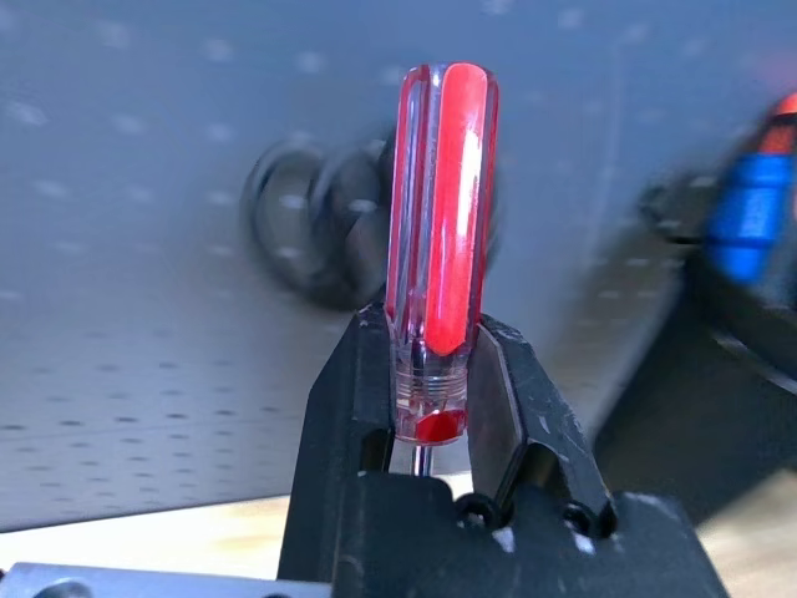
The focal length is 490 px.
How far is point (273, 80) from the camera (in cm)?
14.2
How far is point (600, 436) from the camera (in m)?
0.231
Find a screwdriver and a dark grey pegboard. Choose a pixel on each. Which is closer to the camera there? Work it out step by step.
Screwdriver: at (450, 100), depth ≈ 10.2 cm
Dark grey pegboard: at (158, 364), depth ≈ 22.1 cm
Compare the depths: 10.2 < 22.1
Closer to the camera: screwdriver
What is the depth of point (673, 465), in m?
0.197
